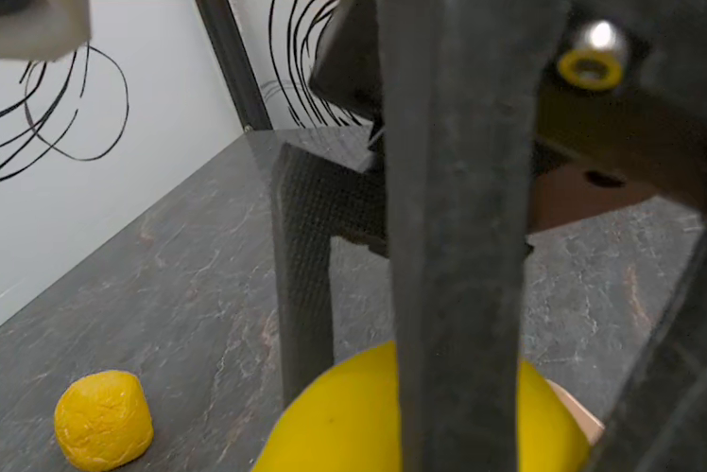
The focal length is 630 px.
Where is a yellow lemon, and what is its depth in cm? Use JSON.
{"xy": [99, 420], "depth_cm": 37.4}
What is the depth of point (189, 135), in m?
0.82
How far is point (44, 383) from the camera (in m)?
0.49
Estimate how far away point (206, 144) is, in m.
0.84
